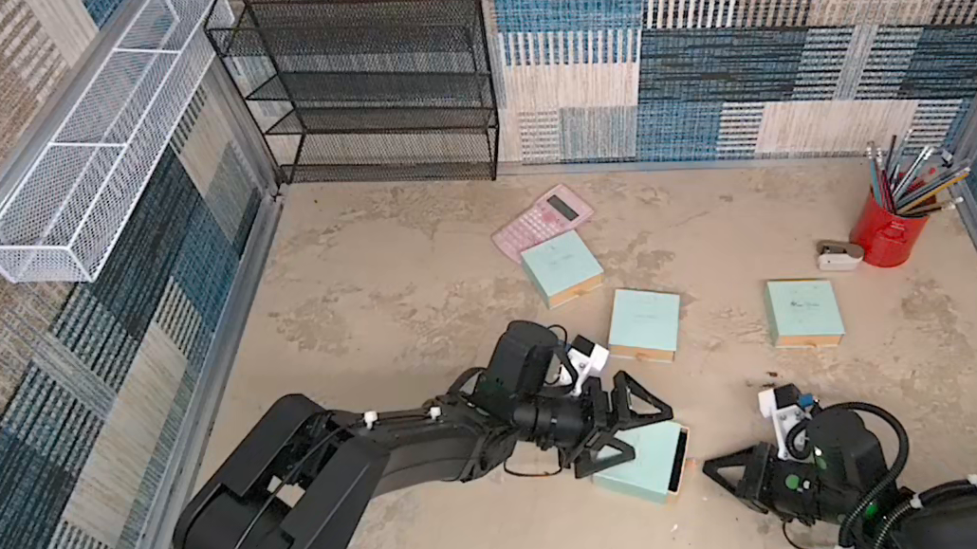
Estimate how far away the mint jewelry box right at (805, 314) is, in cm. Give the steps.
Real size ≈ 10.2 cm
Endpoints: (805, 279), (805, 350)
Apparent size = 350 - 279 = 71 px
Focal length ≈ 720 px
Depth = focal length · real size / apparent size = 720 · 10.2 / 71 = 103.4 cm
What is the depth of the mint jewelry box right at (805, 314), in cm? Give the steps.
Real size ≈ 11.1 cm
Endpoints: (765, 314), (845, 314)
Apparent size = 845 - 765 = 80 px
Depth = focal length · real size / apparent size = 720 · 11.1 / 80 = 99.9 cm
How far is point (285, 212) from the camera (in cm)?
118.8
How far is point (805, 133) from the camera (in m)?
1.236
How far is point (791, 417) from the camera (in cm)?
84.5
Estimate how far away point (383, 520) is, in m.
0.865
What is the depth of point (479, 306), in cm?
105.5
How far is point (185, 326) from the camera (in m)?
1.012
